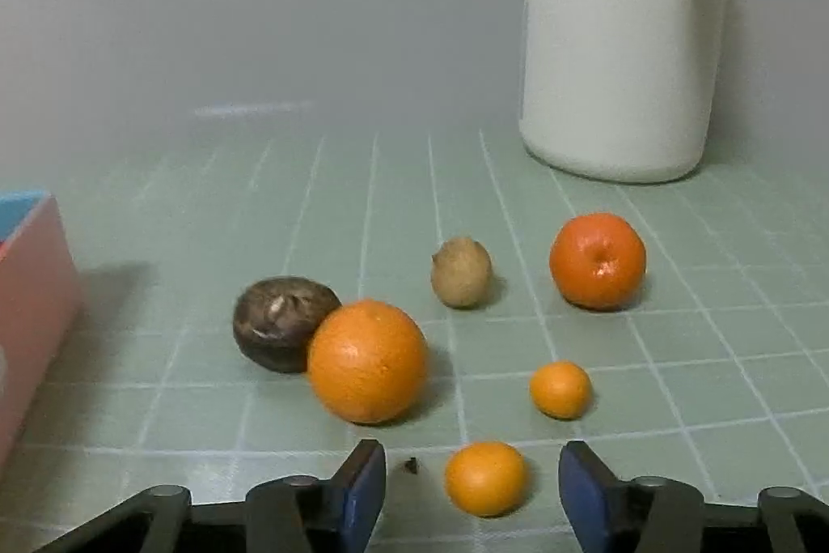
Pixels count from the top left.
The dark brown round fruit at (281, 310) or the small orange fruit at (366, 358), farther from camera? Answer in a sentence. In terms of distance to the camera, between the dark brown round fruit at (281, 310) and the small orange fruit at (366, 358) the larger belongs to the dark brown round fruit.
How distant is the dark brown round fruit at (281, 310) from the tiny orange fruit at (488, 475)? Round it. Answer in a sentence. The real-world distance between the tiny orange fruit at (488, 475) and the dark brown round fruit at (281, 310) is approximately 4 inches.
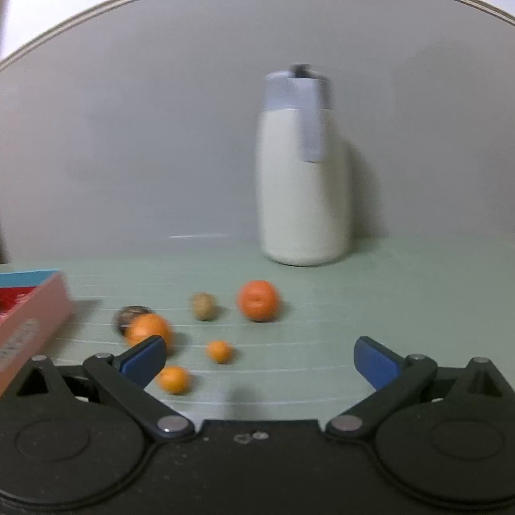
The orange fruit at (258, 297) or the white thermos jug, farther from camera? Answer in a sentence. In terms of distance to the camera, between the orange fruit at (258, 297) and the white thermos jug the larger belongs to the white thermos jug.
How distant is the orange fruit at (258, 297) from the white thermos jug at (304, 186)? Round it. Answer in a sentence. The real-world distance between the white thermos jug at (304, 186) and the orange fruit at (258, 297) is approximately 6 inches.
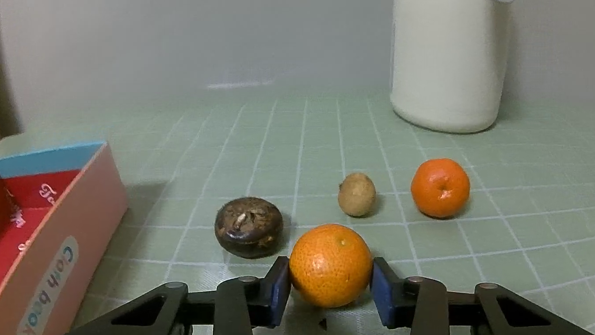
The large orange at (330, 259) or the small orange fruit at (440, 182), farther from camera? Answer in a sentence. In terms of distance to the camera, between the large orange at (330, 259) and the small orange fruit at (440, 182) the larger belongs to the small orange fruit.
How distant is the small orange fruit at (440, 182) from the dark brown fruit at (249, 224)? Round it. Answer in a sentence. The real-world distance between the dark brown fruit at (249, 224) and the small orange fruit at (440, 182) is approximately 4 inches.
